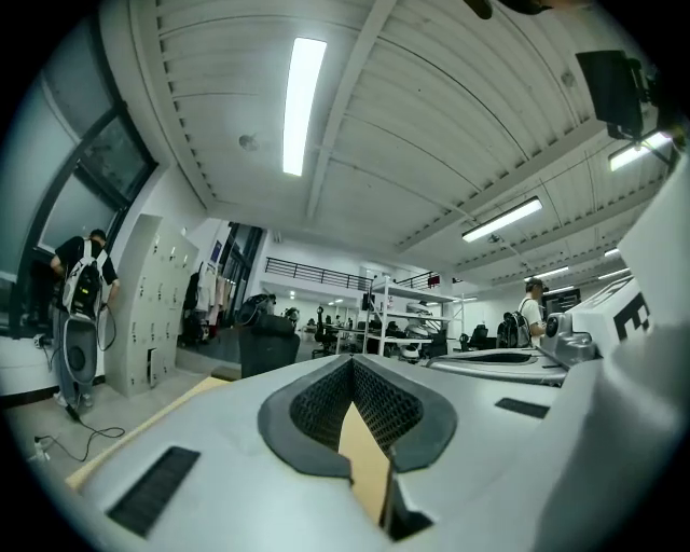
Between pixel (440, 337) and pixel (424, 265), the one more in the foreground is pixel (440, 337).
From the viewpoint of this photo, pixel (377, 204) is 2.15 m away.
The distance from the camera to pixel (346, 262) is 4.91 m.
